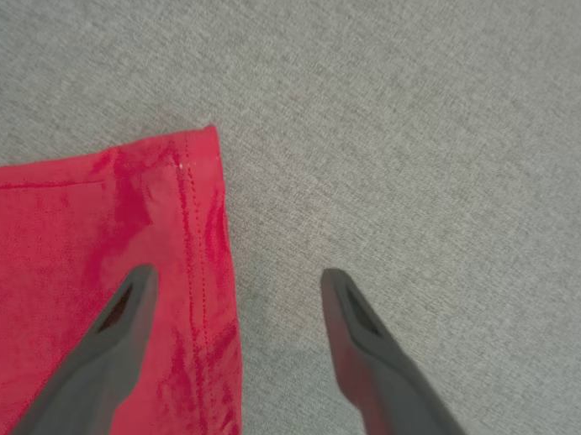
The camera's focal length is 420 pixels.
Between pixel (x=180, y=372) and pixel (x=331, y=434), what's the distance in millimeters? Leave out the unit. 73
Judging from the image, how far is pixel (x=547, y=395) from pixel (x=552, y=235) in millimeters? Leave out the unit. 77
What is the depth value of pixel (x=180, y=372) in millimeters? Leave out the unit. 155
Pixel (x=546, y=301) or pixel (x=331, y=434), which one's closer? pixel (x=331, y=434)
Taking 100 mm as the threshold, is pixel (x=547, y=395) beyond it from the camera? Yes.
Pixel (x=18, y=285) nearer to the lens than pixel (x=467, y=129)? Yes.
